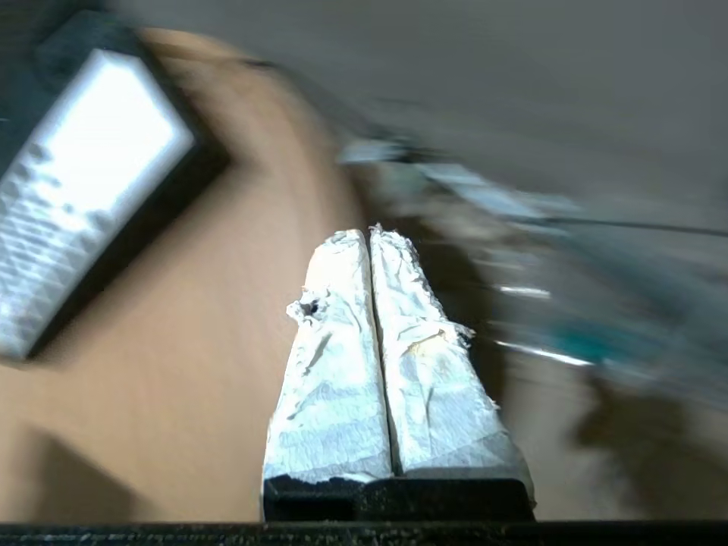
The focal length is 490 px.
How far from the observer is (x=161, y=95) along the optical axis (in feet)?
0.852

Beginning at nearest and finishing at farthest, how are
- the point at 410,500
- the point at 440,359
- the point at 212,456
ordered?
the point at 410,500, the point at 440,359, the point at 212,456

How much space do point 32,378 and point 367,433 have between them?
1.179 feet

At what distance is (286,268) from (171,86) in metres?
0.124

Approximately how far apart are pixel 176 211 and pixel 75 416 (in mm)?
160

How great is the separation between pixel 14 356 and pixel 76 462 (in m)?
0.083

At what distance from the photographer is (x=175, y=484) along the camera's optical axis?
0.280 metres

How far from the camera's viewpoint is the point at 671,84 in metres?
0.327

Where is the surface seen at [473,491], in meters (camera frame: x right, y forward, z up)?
(0.014, 0.066, -0.029)

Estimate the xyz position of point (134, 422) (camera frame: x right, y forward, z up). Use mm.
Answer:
(-146, 297, -96)

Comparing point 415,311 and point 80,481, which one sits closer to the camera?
point 415,311

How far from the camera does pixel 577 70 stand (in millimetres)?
355

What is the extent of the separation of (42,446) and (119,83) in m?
0.252

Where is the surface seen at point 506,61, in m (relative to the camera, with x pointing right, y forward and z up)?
(0.107, 0.379, 0.160)

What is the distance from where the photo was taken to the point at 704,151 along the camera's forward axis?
1.282 feet

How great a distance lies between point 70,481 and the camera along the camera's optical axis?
0.308 m

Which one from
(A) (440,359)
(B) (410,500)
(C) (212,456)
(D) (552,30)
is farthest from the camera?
(D) (552,30)

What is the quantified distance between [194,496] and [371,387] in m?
0.246

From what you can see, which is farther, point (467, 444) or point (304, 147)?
point (304, 147)

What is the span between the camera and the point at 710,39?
0.275 meters

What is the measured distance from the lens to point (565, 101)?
40.6 centimetres

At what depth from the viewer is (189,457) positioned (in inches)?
11.01

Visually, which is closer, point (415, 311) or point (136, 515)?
point (415, 311)
